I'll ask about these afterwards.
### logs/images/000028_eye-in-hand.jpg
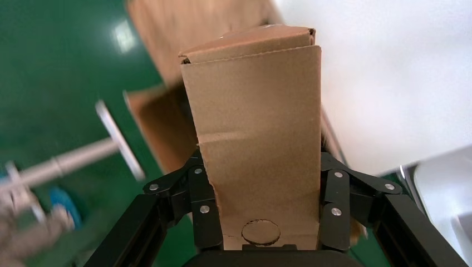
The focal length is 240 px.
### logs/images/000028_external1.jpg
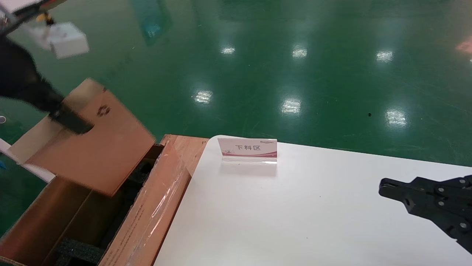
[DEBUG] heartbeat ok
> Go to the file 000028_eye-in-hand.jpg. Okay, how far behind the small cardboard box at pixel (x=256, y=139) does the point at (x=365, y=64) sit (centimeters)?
35.5 cm.
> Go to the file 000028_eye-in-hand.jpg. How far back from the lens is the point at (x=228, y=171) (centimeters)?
11.2 cm.
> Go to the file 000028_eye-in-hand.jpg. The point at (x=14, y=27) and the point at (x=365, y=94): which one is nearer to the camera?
The point at (x=365, y=94).
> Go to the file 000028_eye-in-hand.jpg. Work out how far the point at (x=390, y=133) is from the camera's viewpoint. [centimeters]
50.1 cm.
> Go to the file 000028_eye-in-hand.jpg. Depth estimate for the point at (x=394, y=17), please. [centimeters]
42.1 cm.
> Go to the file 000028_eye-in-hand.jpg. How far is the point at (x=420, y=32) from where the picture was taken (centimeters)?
42.2 cm.
